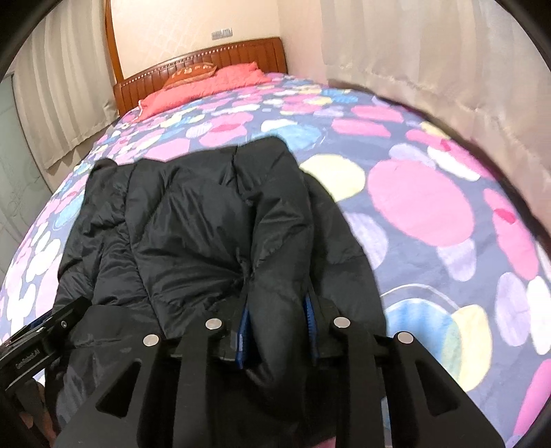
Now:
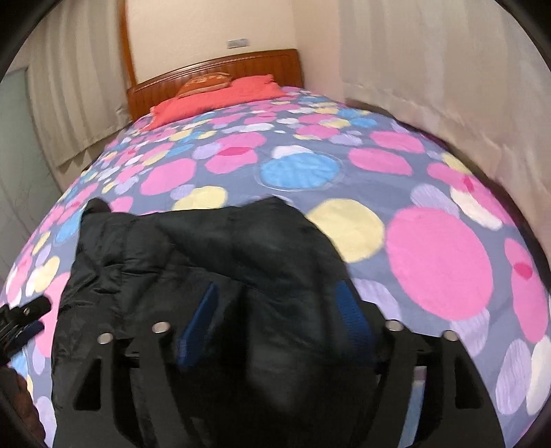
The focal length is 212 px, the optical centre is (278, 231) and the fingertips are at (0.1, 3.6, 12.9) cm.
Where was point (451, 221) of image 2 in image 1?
[429, 171]
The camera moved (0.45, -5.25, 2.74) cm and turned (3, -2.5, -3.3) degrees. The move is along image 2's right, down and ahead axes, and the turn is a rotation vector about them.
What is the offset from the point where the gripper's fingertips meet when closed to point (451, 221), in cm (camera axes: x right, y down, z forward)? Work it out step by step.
In image 1: (429, 171)
Lens distortion: too large to triangulate
Depth ≈ 22.7 cm
Right of the camera ≈ 24.7 cm
Down from the camera ≈ -1.4 cm
From the fingertips = (right, down, depth) − fingertips = (24.7, -1.4, 22.7) − (0.1, 3.6, 12.9) = (24.6, -5.0, 9.8) cm
Would the fingertips close on that exact spot? no
